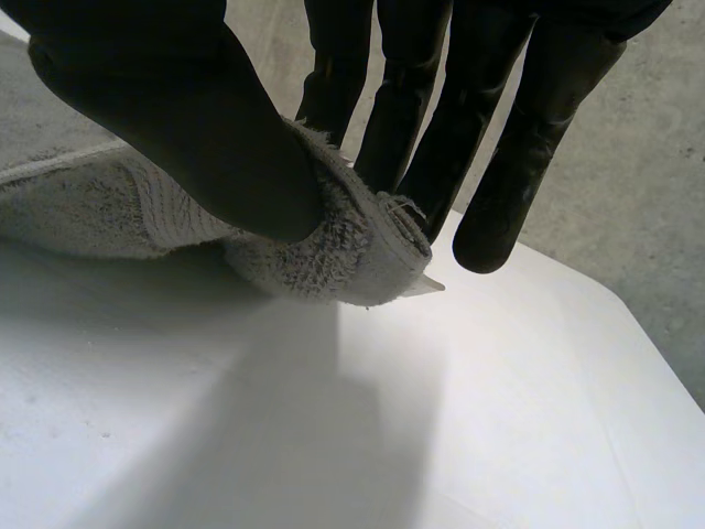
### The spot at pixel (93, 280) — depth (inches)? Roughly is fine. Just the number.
8

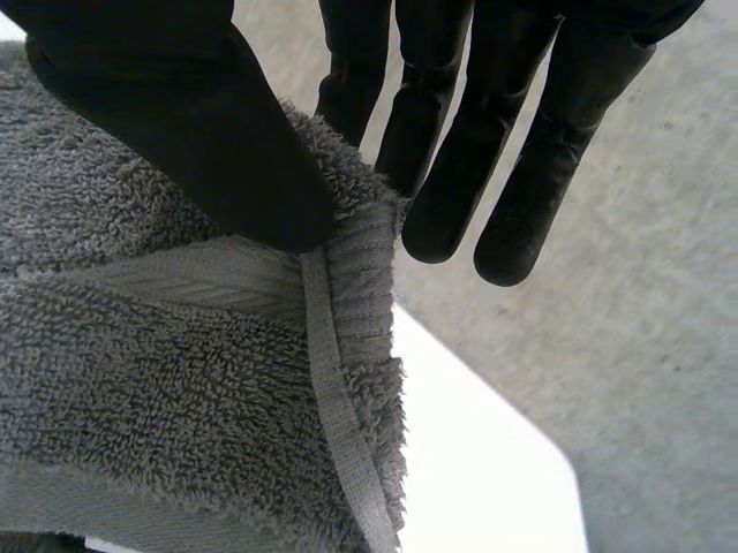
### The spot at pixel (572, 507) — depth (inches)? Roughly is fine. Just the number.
23

